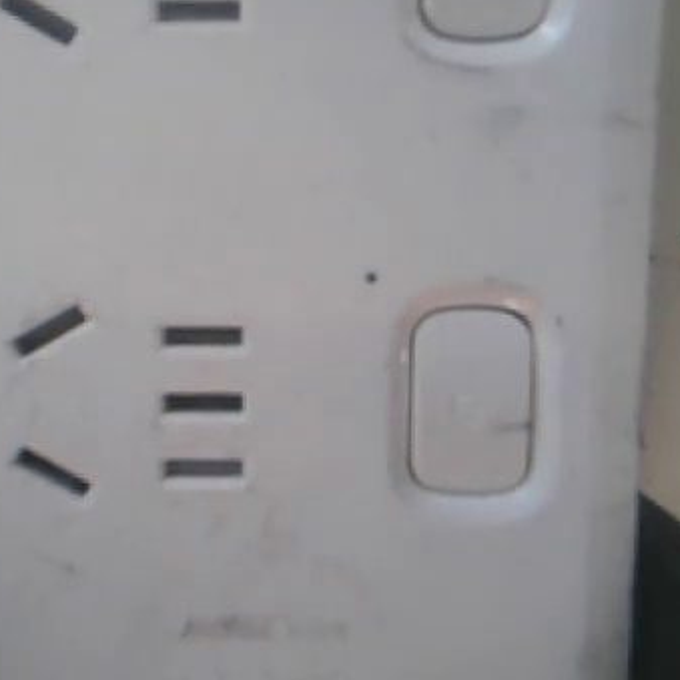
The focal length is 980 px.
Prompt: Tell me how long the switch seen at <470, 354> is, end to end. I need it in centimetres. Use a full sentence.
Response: At its longest, the switch seen at <470, 354> measures roughly 1.5 centimetres.

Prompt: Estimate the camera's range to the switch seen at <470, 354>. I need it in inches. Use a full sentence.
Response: The switch seen at <470, 354> lies at roughly 3.1 inches from the camera.

